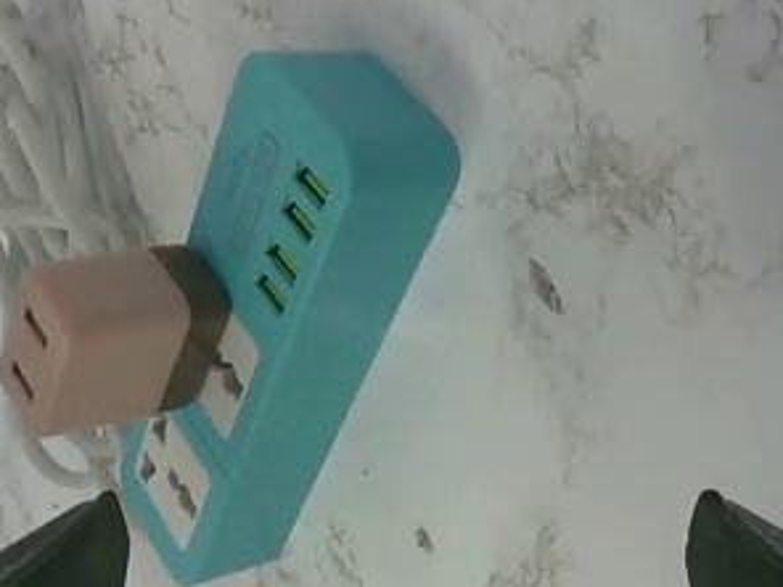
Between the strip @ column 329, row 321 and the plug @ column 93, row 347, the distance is five centimetres.
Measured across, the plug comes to five centimetres.
